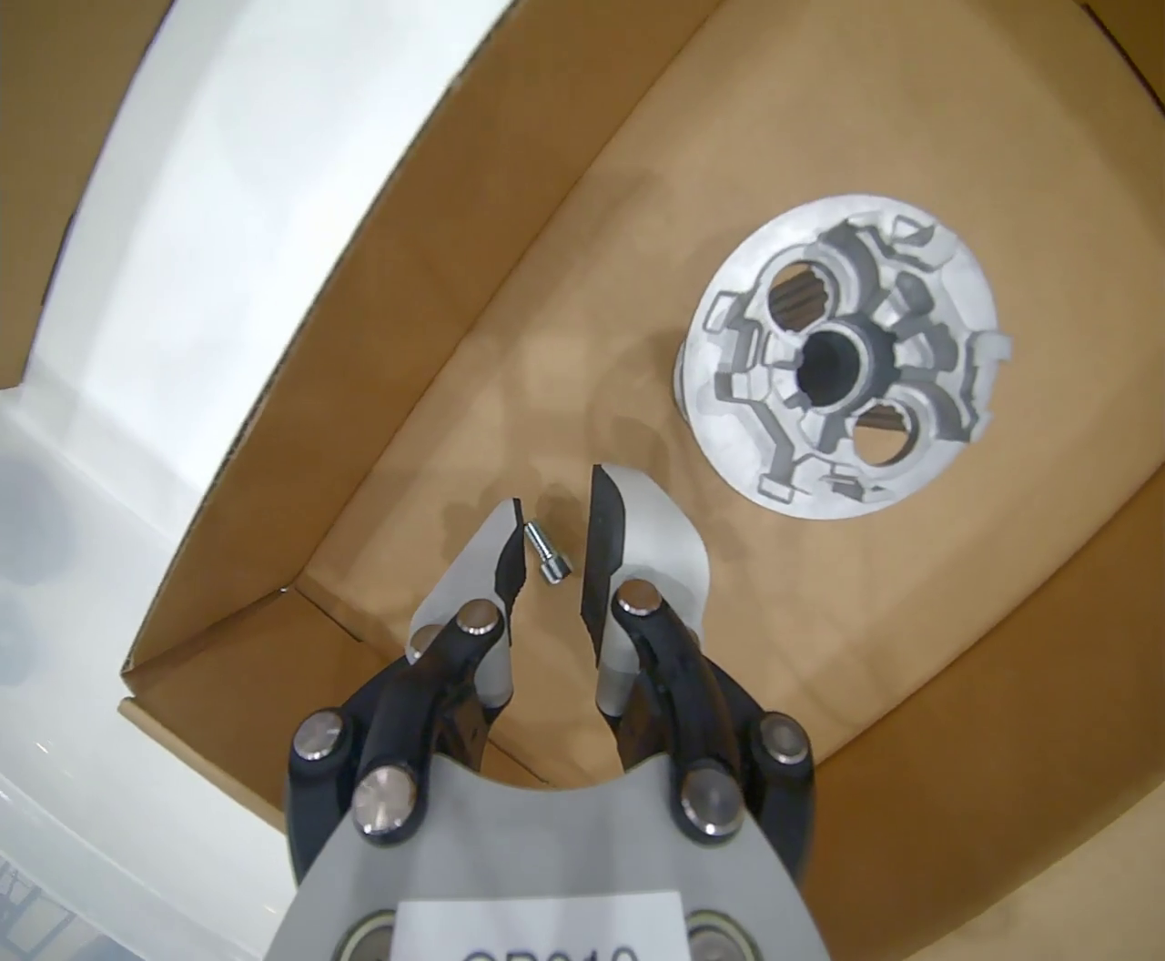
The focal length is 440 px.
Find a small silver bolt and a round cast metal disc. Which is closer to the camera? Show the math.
Small silver bolt: pixel (546, 554), depth ≈ 14.7 cm
Round cast metal disc: pixel (839, 353), depth ≈ 8.2 cm
Comparison: 8.2 < 14.7
Closer: round cast metal disc
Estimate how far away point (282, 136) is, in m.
0.129
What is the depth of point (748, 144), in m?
0.118
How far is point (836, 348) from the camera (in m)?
0.082
